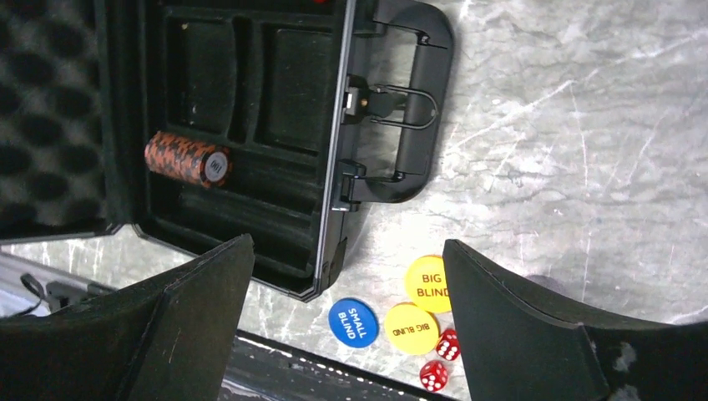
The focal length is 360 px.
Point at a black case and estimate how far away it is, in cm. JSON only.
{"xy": [232, 73], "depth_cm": 30.9}
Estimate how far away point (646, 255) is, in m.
0.236
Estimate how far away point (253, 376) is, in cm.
40.6
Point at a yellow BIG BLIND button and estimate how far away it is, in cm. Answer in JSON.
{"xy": [426, 284], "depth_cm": 29.7}
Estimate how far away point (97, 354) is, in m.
0.062
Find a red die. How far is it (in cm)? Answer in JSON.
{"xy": [433, 372], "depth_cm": 30.2}
